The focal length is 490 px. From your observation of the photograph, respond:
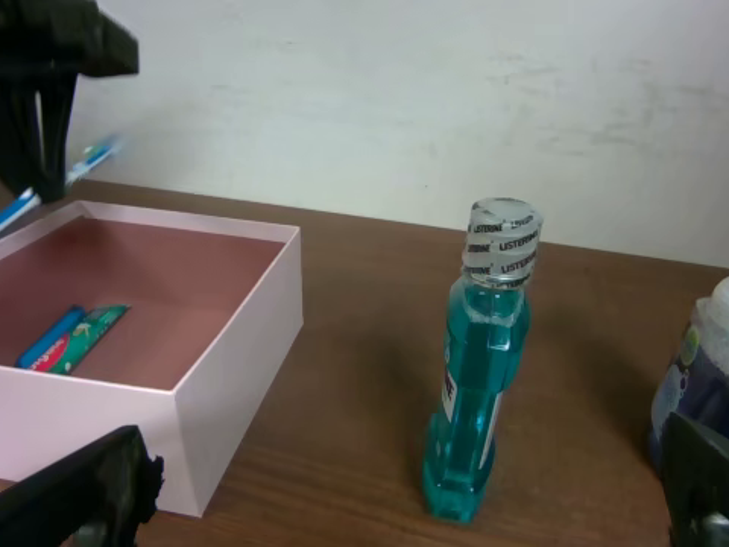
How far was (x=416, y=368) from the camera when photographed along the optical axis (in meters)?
0.39

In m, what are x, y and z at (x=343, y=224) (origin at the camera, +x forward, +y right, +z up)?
(0.626, -0.025, 0.062)

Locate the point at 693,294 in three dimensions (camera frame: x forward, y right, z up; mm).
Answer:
(510, 352, -22)

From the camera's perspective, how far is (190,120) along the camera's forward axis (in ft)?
2.12

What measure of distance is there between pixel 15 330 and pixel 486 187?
483mm

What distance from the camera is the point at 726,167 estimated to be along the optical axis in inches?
20.29

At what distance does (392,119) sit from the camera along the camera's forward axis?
0.58 metres

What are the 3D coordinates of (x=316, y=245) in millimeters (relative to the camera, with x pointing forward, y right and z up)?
(570, -54, 32)

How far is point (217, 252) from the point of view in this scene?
0.39m

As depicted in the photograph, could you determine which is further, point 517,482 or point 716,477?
point 517,482

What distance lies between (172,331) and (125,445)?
1.133 ft

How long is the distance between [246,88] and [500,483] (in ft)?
1.72

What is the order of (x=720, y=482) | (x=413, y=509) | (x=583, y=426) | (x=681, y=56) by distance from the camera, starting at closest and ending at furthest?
(x=720, y=482)
(x=413, y=509)
(x=583, y=426)
(x=681, y=56)

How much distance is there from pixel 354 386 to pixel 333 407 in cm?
2.6

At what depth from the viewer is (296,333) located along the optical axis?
41.7 centimetres

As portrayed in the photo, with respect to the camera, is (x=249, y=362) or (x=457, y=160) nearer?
(x=249, y=362)

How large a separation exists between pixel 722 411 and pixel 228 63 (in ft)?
1.95

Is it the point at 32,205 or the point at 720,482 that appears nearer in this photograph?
the point at 720,482

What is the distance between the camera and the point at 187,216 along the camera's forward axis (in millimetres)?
390

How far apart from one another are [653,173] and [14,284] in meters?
0.61

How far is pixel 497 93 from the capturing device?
53.9 cm

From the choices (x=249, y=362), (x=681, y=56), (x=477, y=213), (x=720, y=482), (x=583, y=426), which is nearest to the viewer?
(x=720, y=482)

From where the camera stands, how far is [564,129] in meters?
0.54
